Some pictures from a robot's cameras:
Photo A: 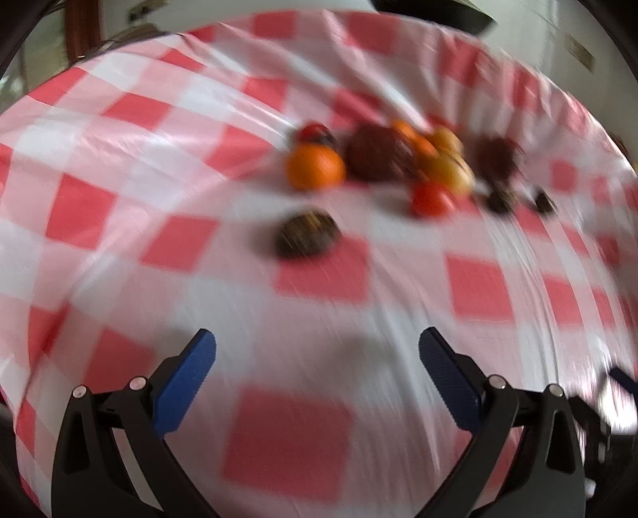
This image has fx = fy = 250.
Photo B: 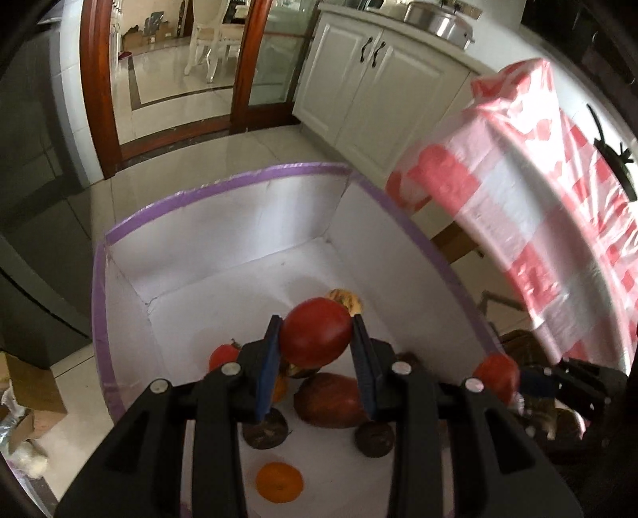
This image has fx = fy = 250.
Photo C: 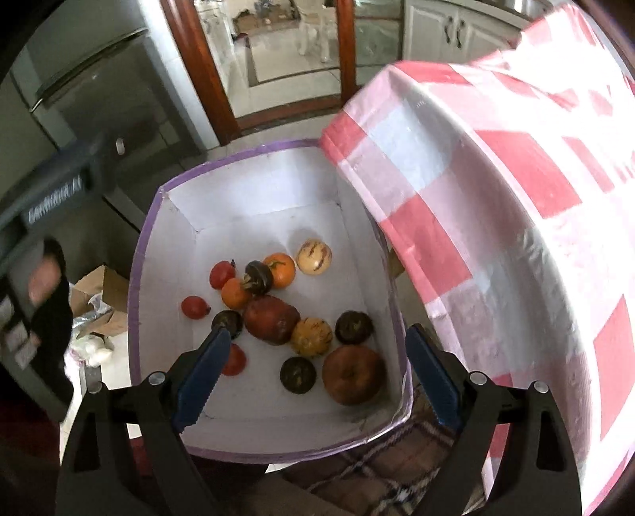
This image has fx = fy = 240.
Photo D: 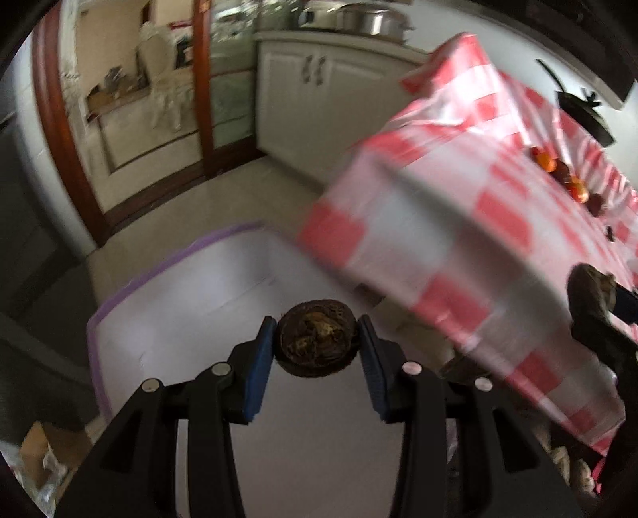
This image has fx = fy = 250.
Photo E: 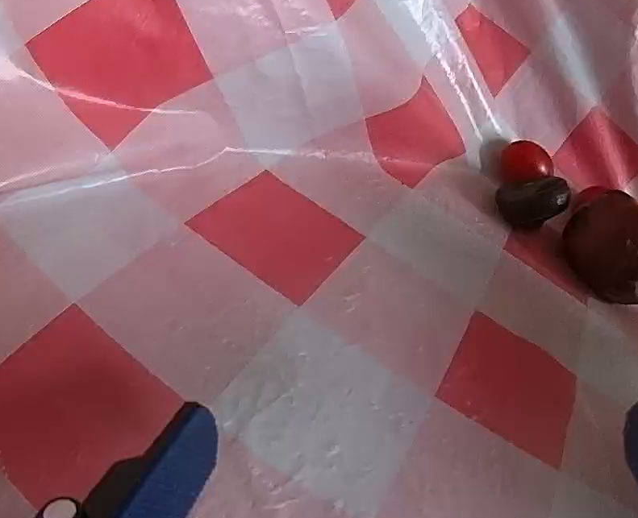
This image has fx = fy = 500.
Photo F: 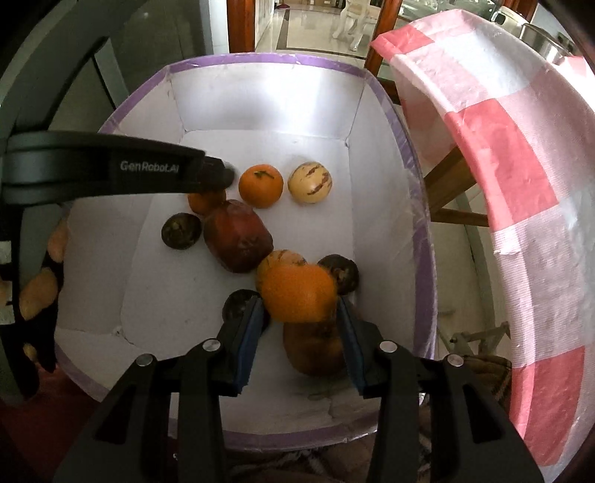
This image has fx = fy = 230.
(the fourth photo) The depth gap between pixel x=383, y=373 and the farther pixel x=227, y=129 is 114.5 cm.
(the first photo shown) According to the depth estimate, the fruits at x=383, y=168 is 18.6 cm from the camera.
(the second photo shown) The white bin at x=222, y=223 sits 20.5 cm from the camera.
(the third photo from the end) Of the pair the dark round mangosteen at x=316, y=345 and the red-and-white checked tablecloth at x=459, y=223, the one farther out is the red-and-white checked tablecloth.
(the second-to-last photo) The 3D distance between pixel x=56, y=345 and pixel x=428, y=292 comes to 14.4 cm.
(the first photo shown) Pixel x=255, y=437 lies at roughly 9.0 cm from the camera.
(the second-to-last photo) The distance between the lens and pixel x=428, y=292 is 20.3 cm.
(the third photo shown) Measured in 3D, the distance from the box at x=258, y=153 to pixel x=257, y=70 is 217.9 cm.
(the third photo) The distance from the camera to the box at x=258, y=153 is 27.5 cm.
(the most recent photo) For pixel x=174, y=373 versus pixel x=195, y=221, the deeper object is pixel x=195, y=221.
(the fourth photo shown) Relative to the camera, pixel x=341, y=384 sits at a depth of 27.3 cm.
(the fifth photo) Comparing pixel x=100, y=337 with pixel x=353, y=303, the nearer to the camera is pixel x=100, y=337.
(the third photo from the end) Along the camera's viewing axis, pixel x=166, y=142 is 145.9 cm out.
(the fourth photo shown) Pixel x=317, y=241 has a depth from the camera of 17.9 cm.
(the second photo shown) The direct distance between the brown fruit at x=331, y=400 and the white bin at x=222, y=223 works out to 17.5 cm.
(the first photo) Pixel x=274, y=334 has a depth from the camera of 12.5 cm.
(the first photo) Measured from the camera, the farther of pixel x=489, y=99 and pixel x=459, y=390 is pixel x=489, y=99.
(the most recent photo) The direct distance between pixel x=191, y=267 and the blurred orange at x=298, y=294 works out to 14.6 cm.
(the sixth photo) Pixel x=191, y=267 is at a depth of 20.5 cm.
